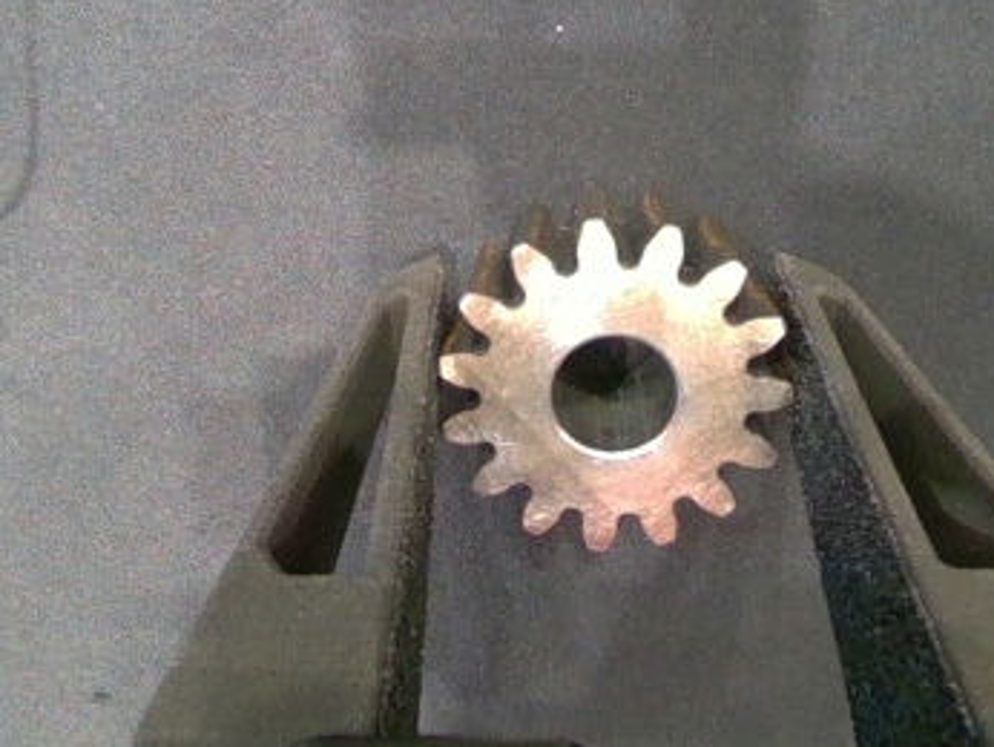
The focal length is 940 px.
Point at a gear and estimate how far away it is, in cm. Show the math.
Position in the image: (593, 314)
Endpoints: (476, 390), (769, 376)
Span in pixels = sqrt((769 - 476)^2 + (390 - 376)^2) = 293 px
Actual span ≈ 3.5 cm
Depth = focal length * actual span / span in pixels = 940 * 3.5 / 293 = 11.2 cm
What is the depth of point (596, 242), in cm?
10.8
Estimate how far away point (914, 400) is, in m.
0.093
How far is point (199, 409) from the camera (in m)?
0.142
